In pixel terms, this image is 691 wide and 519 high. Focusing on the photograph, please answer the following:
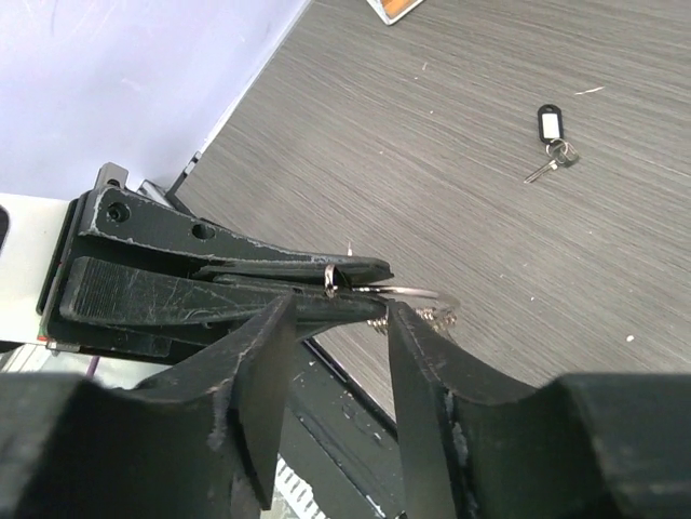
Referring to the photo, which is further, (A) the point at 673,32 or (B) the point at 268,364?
(A) the point at 673,32

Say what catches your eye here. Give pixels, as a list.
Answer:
- keyring (416, 290)

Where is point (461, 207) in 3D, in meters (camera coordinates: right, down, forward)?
(0.118, -0.053, 0.435)

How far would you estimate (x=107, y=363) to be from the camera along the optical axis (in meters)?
0.60

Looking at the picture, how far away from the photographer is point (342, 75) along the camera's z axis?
1.839ft

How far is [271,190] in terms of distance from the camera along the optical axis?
0.56 metres

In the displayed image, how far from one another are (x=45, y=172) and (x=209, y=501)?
2.218 ft

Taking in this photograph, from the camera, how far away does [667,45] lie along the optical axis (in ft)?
1.27

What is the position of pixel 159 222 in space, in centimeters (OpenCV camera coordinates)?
(-7.5, -1.5, 16.9)

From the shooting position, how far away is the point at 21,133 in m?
0.54

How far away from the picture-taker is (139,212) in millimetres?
166

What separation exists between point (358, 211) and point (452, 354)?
403 mm

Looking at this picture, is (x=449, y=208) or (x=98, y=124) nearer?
(x=449, y=208)

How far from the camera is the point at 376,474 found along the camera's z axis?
0.40 metres

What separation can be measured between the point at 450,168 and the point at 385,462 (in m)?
0.30

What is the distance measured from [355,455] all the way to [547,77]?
429 mm

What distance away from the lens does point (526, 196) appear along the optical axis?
40.9 cm

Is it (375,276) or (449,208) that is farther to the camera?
(449,208)
